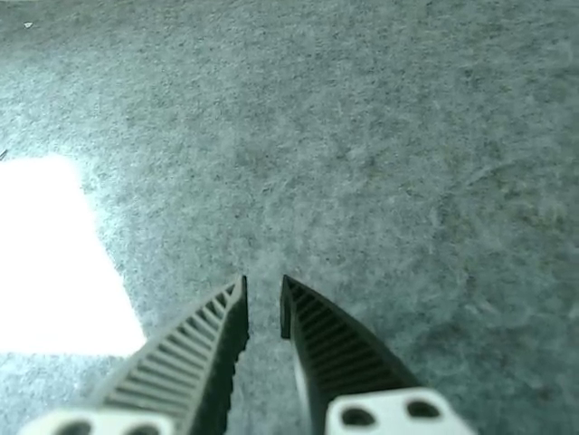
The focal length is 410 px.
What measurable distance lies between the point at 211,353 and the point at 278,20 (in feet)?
0.762

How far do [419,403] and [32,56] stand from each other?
0.361 meters

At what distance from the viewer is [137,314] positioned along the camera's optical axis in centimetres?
18.7

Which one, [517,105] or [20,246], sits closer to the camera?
[517,105]

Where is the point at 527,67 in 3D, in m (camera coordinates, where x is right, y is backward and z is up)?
(0.118, -0.201, 0.074)

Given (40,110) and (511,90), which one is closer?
(511,90)

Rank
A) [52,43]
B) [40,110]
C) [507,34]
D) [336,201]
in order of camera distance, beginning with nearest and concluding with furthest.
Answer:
[336,201], [507,34], [40,110], [52,43]

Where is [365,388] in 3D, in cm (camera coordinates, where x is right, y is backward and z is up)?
(1.6, -8.2, -3.4)

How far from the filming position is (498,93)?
19.8 centimetres

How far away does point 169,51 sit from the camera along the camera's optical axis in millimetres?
275

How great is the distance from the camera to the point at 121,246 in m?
0.208

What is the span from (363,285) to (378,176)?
54 mm

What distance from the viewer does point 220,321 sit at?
0.106 m

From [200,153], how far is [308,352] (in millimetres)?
155

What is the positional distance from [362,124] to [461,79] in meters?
0.055

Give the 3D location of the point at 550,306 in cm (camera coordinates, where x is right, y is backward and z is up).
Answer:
(9.7, -15.1, -3.2)

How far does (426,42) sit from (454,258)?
12.7 centimetres

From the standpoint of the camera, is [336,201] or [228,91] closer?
[336,201]

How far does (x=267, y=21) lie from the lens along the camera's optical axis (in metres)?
0.266

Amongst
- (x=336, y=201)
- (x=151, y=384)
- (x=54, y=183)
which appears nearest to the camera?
(x=151, y=384)

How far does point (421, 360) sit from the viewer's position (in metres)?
0.152

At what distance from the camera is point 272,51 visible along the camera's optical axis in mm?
251

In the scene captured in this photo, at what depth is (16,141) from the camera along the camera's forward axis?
0.876 ft
